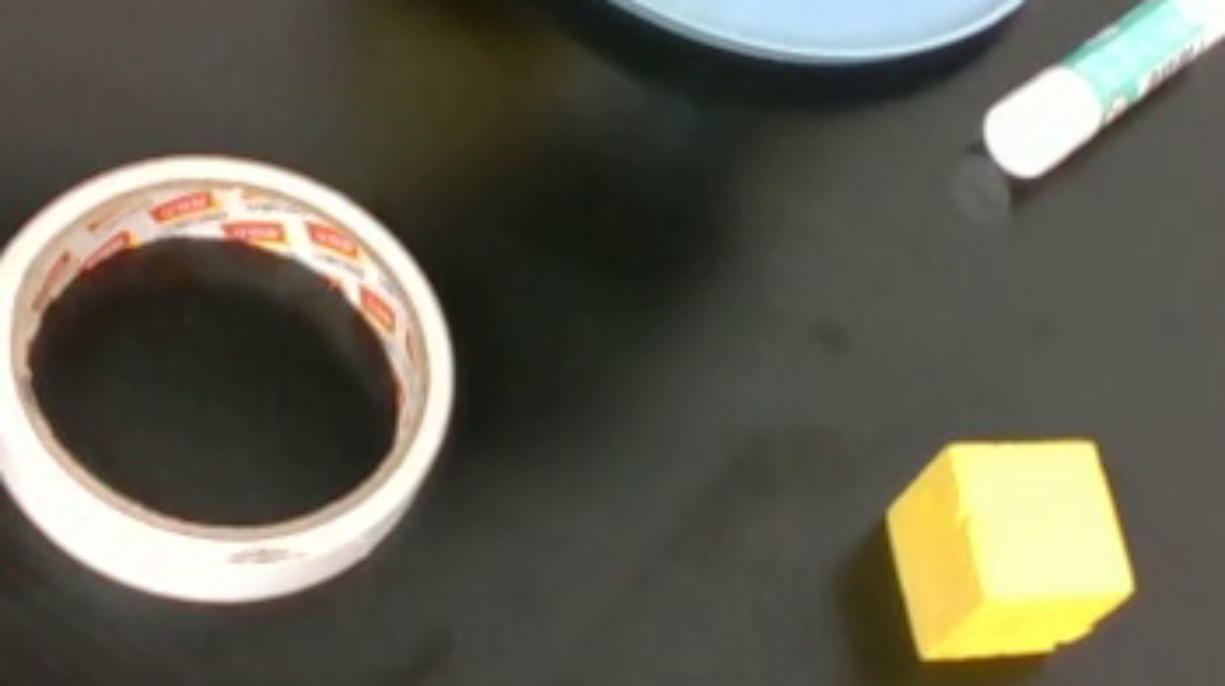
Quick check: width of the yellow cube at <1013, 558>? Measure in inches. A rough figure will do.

about 2 inches

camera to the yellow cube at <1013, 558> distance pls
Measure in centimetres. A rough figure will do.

about 45 centimetres

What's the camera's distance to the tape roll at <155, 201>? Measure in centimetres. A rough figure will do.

about 45 centimetres

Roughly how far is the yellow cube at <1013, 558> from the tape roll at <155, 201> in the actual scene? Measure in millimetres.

about 198 millimetres

